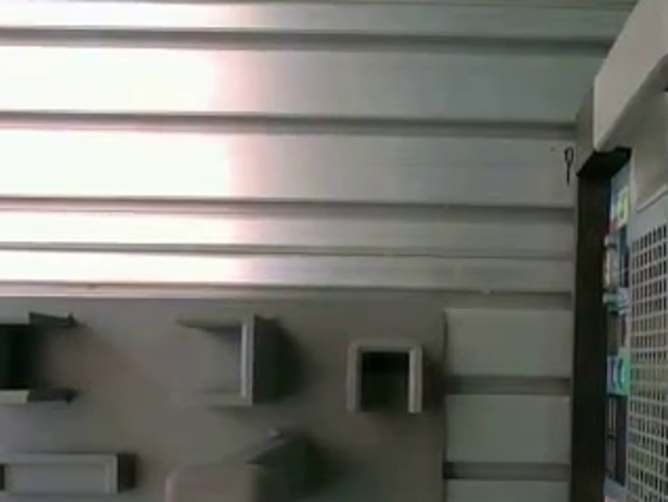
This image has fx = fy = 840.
(1) Compute the norm of the vector from point (545, 68) to point (561, 429).
1) 4.7 inches 2) 13.4 inches 3) 6.7 inches 4) 9.5 inches
Solution: 3)
(2) I'm trying to figure out if point (435, 263) or point (416, 395) is closer to the camera. Which?
1) point (435, 263) 2) point (416, 395)
Solution: 2)
(3) What's the depth of point (561, 429) in this frame?
1) 6.7 inches 2) 3.0 inches 3) 1.4 inches 4) 14.6 inches
Solution: 4)
(4) How far away does point (152, 406) sit from the point where this was shot?
1) 22.2 inches 2) 32.3 inches 3) 15.2 inches
Solution: 3)
(5) depth of point (526, 120)
1) 26.6 inches 2) 15.4 inches
Solution: 2)
(6) Would you say point (545, 68) lies more than 7 inches from where the camera is?
1) Yes 2) No
Solution: 1)
(7) Estimate the camera's range to point (475, 475).
1) 27.3 inches 2) 14.7 inches
Solution: 2)
